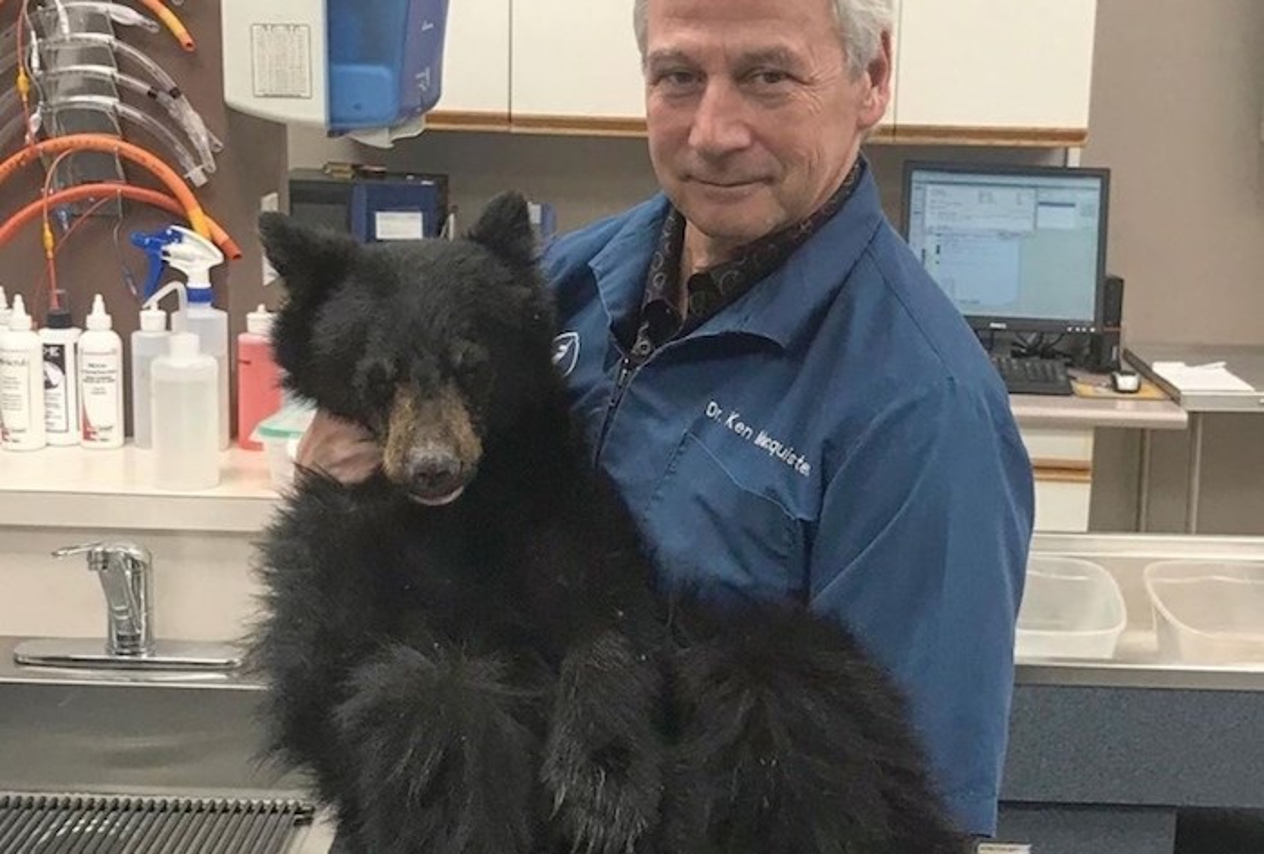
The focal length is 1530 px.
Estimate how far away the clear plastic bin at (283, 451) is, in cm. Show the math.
Endpoints: (303, 402), (272, 488)
True size: about 12.2 cm
Size in the image = sqrt((303 - 272)^2 + (488 - 402)^2) = 91 px
Distance = focal length * true size / size in the image = 1530 * 12.2 / 91 = 205.1 cm
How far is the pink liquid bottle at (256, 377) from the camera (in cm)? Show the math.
Endpoints: (257, 306), (259, 451)
True size: about 21.0 cm
Size in the image = sqrt((259 - 257)^2 + (451 - 306)^2) = 145 px
Distance = focal length * true size / size in the image = 1530 * 21.0 / 145 = 221.6 cm
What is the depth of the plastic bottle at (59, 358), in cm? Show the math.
Endpoints: (59, 290), (58, 446)
True size: about 22.5 cm
Size in the image = sqrt((59 - 58)^2 + (446 - 290)^2) = 156 px
Distance = focal length * true size / size in the image = 1530 * 22.5 / 156 = 220.7 cm
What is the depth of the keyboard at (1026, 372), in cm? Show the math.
Endpoints: (999, 373), (1071, 378)
True size: about 18.7 cm
Size in the image = sqrt((1071 - 999)^2 + (378 - 373)^2) = 72 px
Distance = focal length * true size / size in the image = 1530 * 18.7 / 72 = 397.4 cm
